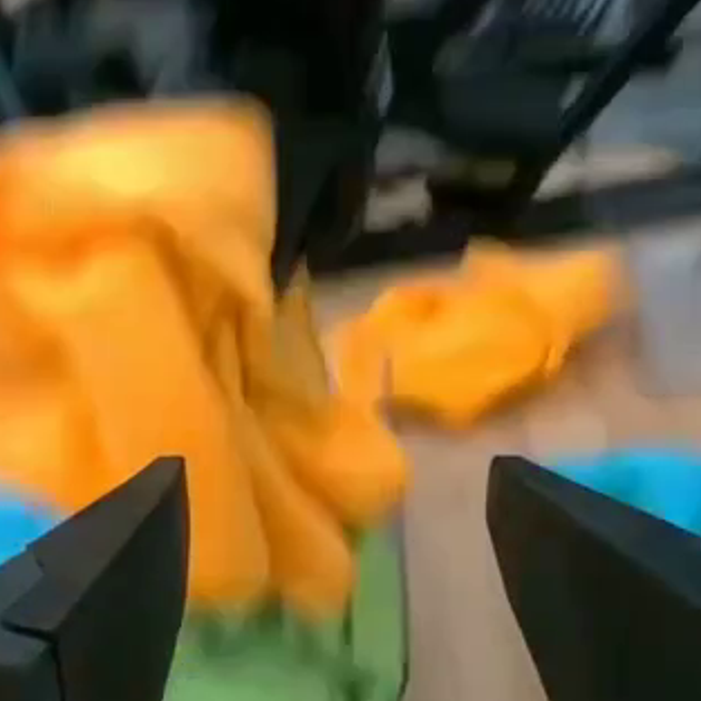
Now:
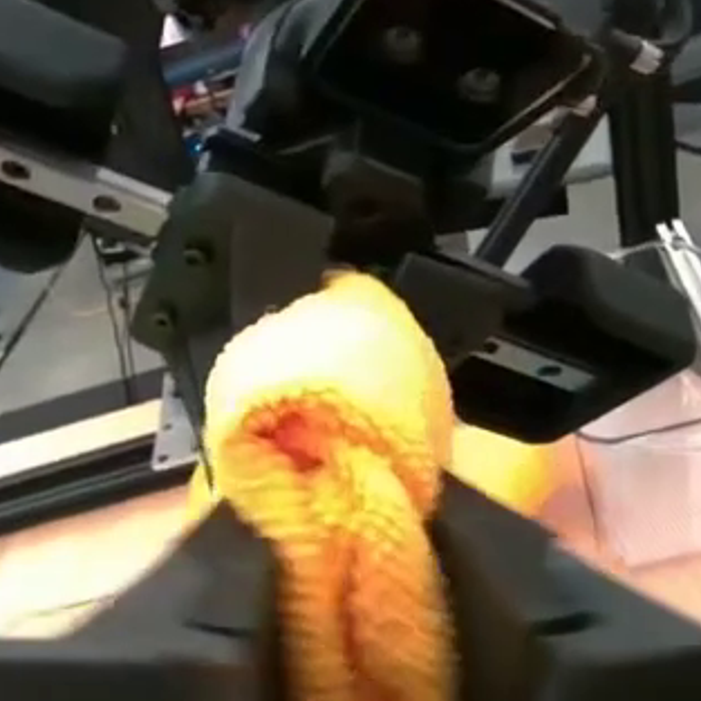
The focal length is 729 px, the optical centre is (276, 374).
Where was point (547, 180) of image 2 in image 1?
[659, 37]
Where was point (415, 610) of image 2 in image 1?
moved
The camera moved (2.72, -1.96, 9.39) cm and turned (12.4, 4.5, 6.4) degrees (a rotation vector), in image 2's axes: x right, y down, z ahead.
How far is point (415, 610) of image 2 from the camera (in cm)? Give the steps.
In image 1: it moved, so can't triangulate
Depth by eye ≈ 8.0 cm
